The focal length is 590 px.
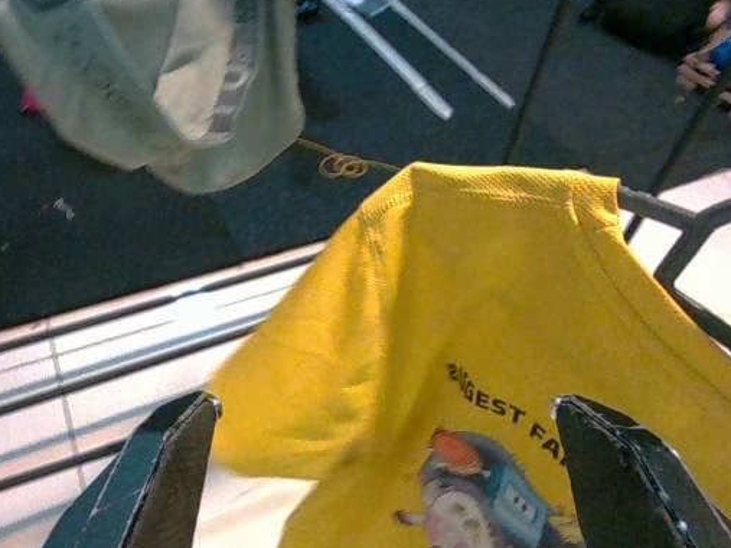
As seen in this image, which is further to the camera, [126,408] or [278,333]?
[126,408]

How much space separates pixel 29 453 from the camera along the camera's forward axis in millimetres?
844

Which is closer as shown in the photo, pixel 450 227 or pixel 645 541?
pixel 645 541

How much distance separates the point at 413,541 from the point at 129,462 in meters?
0.40

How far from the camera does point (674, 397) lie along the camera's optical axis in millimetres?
251

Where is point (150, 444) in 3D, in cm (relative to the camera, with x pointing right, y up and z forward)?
(-3.2, -2.6, 8.6)

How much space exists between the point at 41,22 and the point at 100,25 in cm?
2.5

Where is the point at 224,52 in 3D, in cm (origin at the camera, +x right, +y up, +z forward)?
(-9.2, 14.4, 38.3)

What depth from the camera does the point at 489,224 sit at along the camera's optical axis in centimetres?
29.9

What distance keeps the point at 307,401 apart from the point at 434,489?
0.375 feet

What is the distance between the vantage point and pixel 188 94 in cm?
37.5

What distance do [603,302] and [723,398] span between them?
0.199 ft

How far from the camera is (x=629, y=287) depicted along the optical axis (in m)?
0.26

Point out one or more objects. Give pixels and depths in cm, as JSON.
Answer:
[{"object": "shirt", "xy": [485, 330], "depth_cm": 33.0}]

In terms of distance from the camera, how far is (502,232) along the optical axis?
29.5 cm

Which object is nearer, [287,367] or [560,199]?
[560,199]

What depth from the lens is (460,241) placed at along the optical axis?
31.7 centimetres

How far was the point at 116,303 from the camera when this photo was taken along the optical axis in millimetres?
1051
